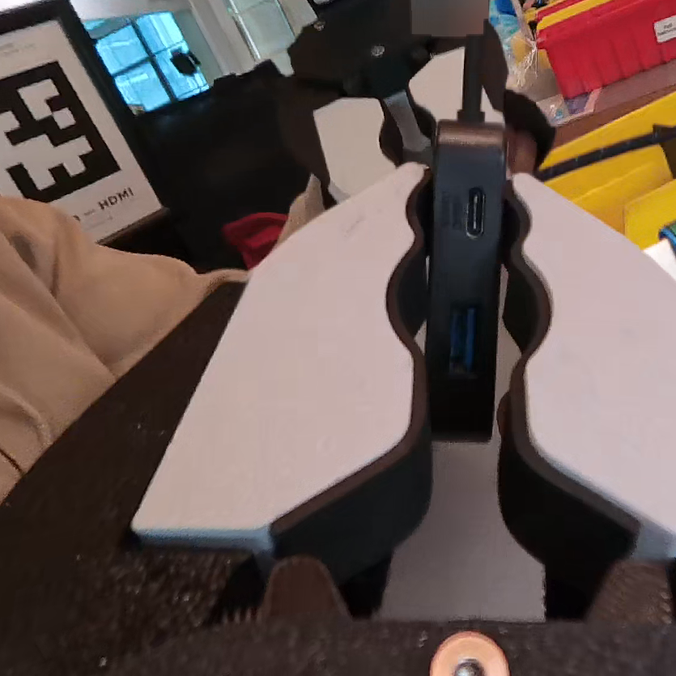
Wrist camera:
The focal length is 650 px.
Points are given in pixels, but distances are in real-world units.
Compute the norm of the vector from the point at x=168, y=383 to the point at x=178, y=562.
2.3 cm
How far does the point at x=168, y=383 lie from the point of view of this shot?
8.7 cm
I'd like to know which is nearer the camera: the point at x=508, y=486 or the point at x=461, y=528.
The point at x=508, y=486
